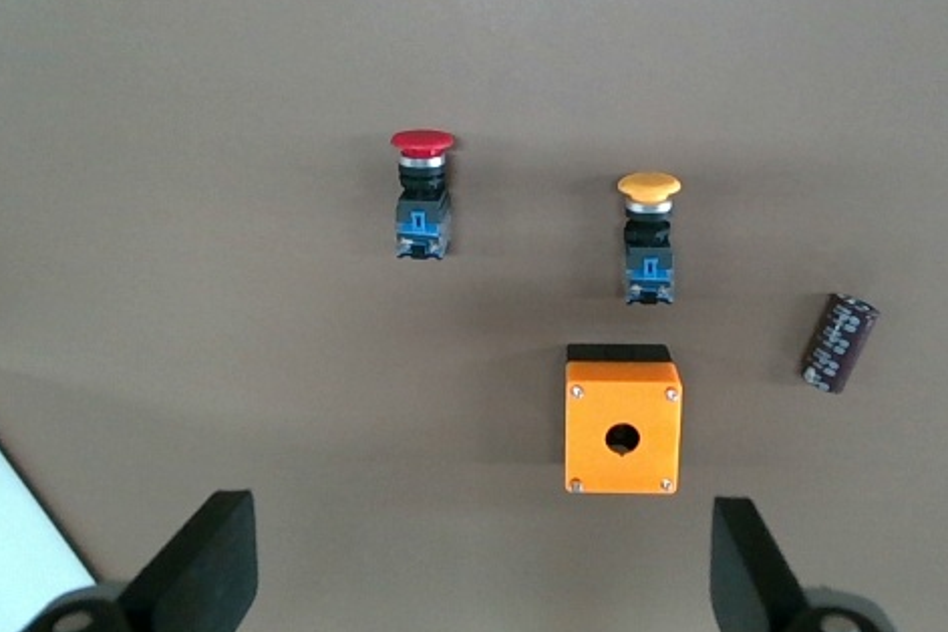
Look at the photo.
In a 1x2 grid whose cells are indexed by increasing x, which cell contains the yellow-capped button at (643, 188), column 1 or column 0?
column 1
If the arms must not cross, with one working from the image's left and the other from its right, which object goes to the right arm, the red-capped button at (419, 143) or the yellow-capped button at (643, 188)?
the yellow-capped button
